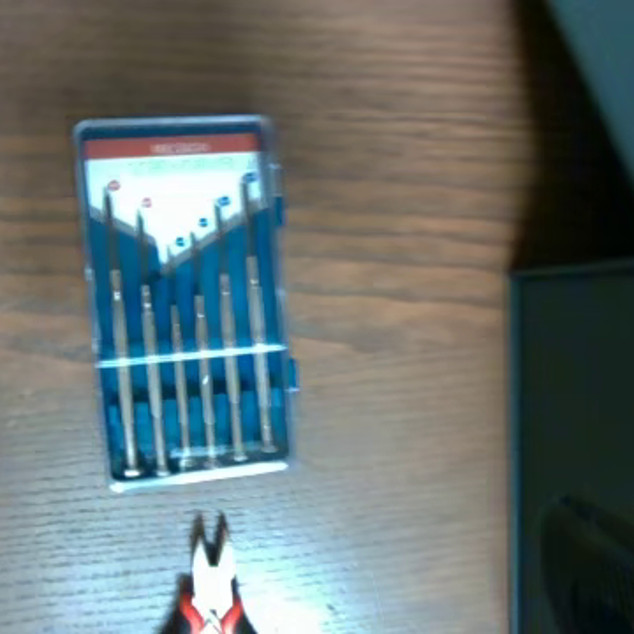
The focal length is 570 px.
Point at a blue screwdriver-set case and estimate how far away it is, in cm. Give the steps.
Location: (180, 194)
Opposite edges: (172, 119), (208, 480)
Span in pixels = sqrt((208 - 172)**2 + (480 - 119)**2) = 363 px
Actual span ~ 13.6 cm
Depth = focal length * actual span / span in pixels = 570 * 13.6 / 363 = 21.4 cm
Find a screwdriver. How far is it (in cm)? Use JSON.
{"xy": [110, 219], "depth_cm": 20.9}
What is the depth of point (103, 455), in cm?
21.8
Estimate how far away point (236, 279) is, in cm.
21.6
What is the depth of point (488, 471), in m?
0.247
